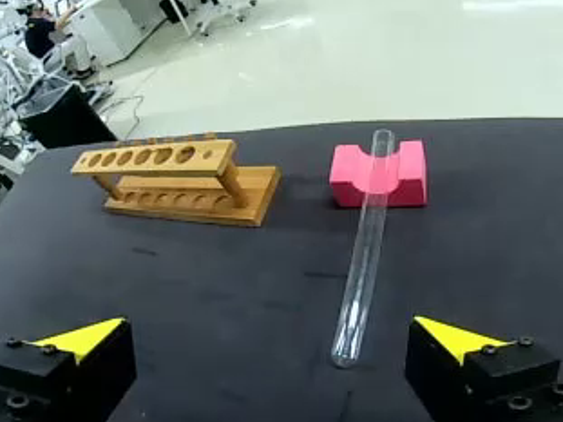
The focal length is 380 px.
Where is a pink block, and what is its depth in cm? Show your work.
Position in the image: (406, 185)
Endpoints: (330, 175), (426, 173)
Span in pixels = √((426 − 330)² + (175 − 173)²) = 96 px
Actual span ≈ 8.1 cm
Distance from the camera = focal length × actual span / span in pixels = 380 × 8.1 / 96 = 32.1 cm
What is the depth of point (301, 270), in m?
0.32
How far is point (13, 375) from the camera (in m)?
0.06
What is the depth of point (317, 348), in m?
0.27
